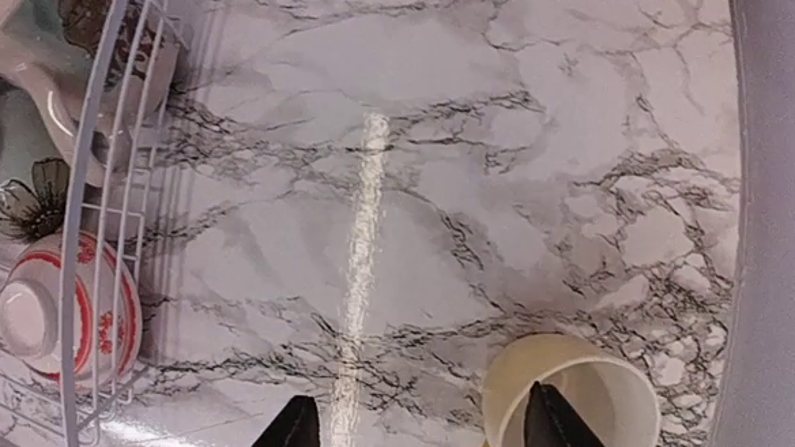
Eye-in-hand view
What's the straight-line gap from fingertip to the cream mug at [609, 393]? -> 18.4 cm
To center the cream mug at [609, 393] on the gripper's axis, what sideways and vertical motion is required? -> 10.9 cm right, 11.8 cm down
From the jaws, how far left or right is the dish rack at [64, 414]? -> 17.1 cm left
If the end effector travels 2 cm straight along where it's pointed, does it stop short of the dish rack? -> yes
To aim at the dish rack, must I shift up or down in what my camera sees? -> down
